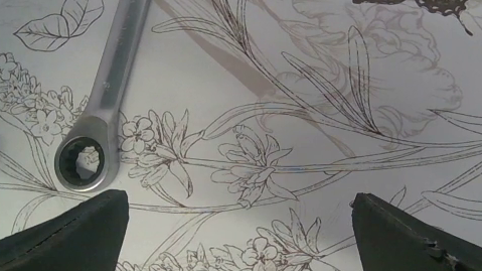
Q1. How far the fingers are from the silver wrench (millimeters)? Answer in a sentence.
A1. The gap is 118 millimeters.

